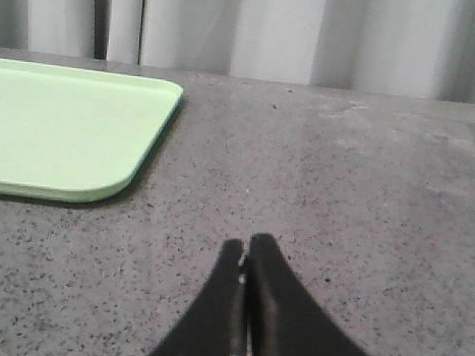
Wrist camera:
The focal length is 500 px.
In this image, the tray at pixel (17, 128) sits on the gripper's left.
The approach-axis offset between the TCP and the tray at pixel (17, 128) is 295mm.
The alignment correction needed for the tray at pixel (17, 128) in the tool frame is 193mm left and 69mm down.
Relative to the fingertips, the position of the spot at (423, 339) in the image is lower.
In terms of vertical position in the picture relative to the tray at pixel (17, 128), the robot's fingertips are further down.
